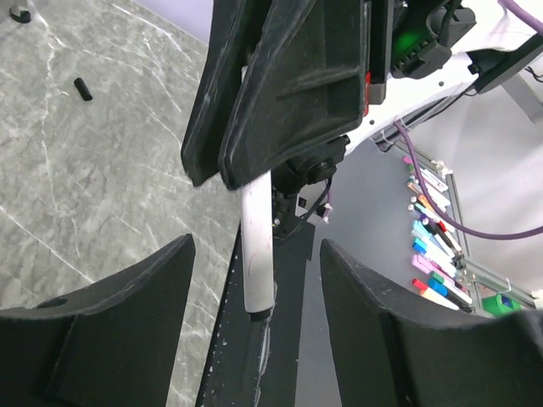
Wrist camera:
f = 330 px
**The spot at pixel x=388, y=43 or the spot at pixel x=88, y=125: which one is nearer the camera?
1: the spot at pixel x=88, y=125
2: the spot at pixel x=388, y=43**
2

**Tell me the distance between the camera and the spot at pixel x=322, y=96.
1: 0.28 m
2: 0.14 m**
2

**Depth to the spot at pixel x=398, y=196, please.
1: 0.21 m
2: 1.36 m
3: 0.39 m
4: 0.73 m**
4

**Compared with the spot at pixel x=87, y=144, is the spot at pixel x=73, y=261 closer to the camera?
1: No
2: Yes**
2

**Is the spot at pixel x=372, y=236 less than 0.3 m out from the lens?
1: Yes
2: No**
2

